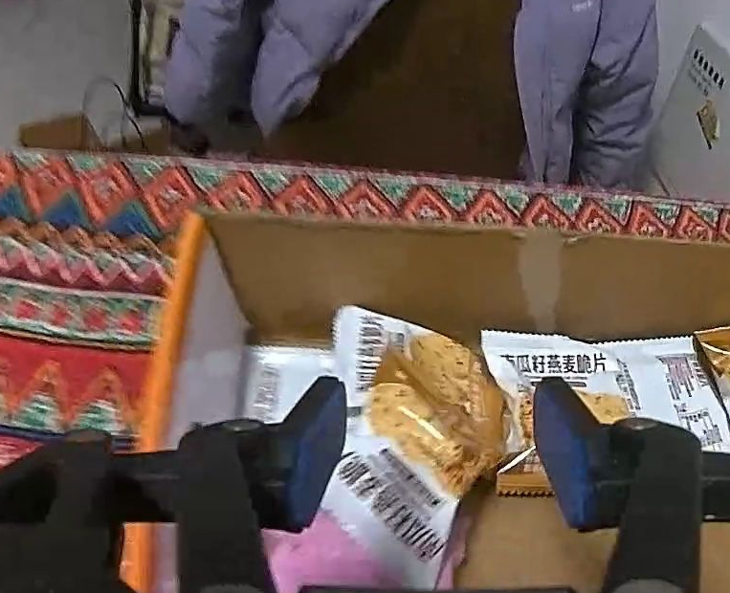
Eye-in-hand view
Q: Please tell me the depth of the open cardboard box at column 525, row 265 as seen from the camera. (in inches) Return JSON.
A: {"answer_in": 11.9}
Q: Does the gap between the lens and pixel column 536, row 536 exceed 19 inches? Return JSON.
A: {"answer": false}
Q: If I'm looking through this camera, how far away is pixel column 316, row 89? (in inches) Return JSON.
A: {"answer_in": 38.8}
